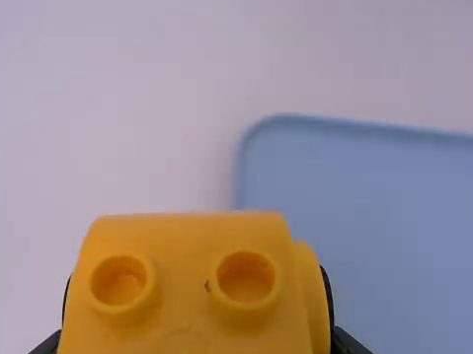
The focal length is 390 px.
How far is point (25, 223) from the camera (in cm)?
21.8
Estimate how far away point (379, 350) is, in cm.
19.8
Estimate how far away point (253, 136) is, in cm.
24.2
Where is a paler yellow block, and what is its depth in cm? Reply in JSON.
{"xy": [195, 338], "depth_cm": 6.6}
